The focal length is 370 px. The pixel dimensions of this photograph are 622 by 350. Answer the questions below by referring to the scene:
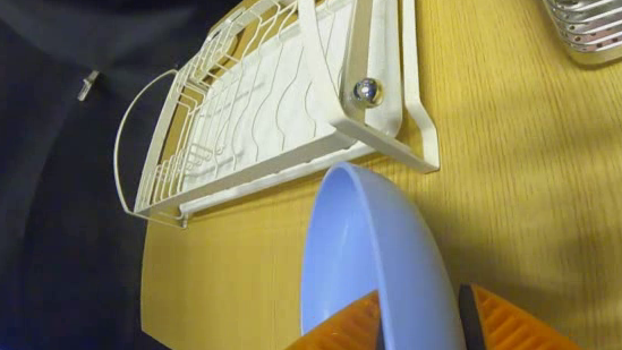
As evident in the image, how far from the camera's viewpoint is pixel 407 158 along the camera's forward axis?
22.2cm

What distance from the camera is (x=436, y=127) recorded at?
254 millimetres

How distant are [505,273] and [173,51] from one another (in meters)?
1.083

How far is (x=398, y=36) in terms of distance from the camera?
29.4 cm

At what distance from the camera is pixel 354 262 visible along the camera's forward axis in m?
0.236

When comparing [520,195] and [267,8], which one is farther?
[267,8]

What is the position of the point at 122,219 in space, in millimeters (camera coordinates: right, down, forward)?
(-544, 148, 945)

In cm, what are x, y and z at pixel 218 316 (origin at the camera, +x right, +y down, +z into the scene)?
(-12.0, 18.5, 39.7)

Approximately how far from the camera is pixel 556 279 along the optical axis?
16.1cm

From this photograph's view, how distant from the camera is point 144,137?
104.9 centimetres

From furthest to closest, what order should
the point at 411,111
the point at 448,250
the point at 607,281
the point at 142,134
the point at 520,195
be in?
1. the point at 142,134
2. the point at 411,111
3. the point at 448,250
4. the point at 520,195
5. the point at 607,281

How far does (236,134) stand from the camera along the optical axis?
1.517 feet

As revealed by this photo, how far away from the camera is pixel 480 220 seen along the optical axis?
0.681 feet

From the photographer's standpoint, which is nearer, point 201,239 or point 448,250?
point 448,250

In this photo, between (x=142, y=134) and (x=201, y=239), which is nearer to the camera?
(x=201, y=239)

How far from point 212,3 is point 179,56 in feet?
0.808

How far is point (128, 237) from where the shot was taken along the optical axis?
0.947 metres

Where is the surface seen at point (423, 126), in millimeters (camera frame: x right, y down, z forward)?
(79, -40, 254)

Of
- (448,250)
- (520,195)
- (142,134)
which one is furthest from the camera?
(142,134)

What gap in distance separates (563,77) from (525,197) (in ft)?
0.310

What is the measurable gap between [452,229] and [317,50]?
0.148 metres

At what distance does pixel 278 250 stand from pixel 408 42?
23.9 centimetres

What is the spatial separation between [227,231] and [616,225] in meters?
0.383
